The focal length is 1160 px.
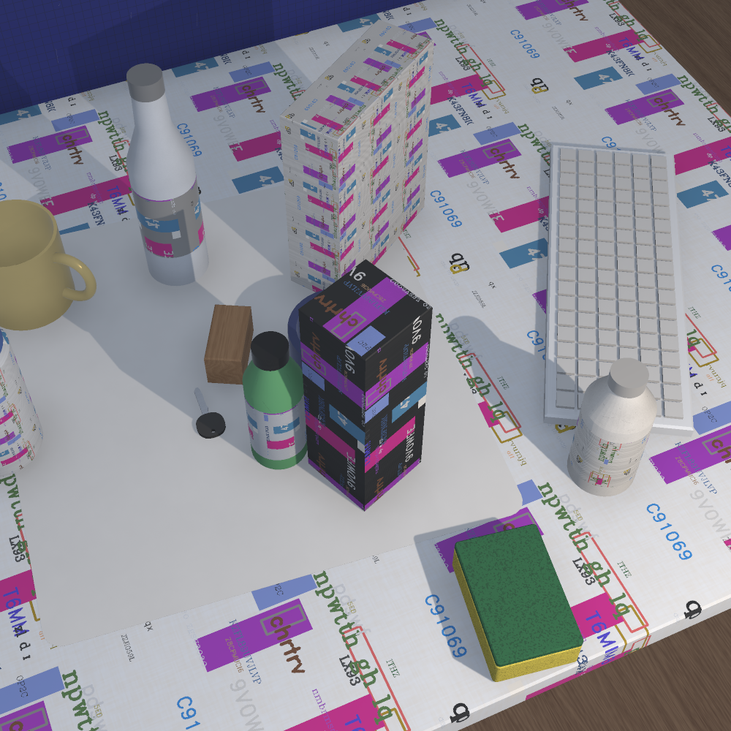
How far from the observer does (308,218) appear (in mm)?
1052

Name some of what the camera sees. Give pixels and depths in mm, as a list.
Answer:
- bottle (612, 430): 915 mm
- sponge (516, 602): 889 mm

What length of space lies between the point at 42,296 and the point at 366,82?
1.173ft

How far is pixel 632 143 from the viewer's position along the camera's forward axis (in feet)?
4.144

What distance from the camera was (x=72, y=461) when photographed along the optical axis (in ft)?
3.308

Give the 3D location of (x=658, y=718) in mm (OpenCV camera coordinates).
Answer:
(450, 542, 1780)

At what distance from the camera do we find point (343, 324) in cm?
83.5

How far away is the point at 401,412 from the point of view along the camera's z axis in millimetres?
915

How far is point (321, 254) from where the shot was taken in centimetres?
108.0

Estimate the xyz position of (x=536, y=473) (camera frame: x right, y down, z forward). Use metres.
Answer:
(0.147, 0.093, 1.003)

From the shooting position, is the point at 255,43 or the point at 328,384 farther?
the point at 255,43

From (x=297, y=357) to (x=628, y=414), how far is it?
29.5cm

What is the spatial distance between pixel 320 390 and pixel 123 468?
21.5 centimetres

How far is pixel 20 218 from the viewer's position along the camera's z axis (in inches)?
43.35

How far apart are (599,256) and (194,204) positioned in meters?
0.395

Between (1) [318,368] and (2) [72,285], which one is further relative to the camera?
(2) [72,285]

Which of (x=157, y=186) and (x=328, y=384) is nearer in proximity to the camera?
(x=328, y=384)

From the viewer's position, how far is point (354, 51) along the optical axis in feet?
3.369
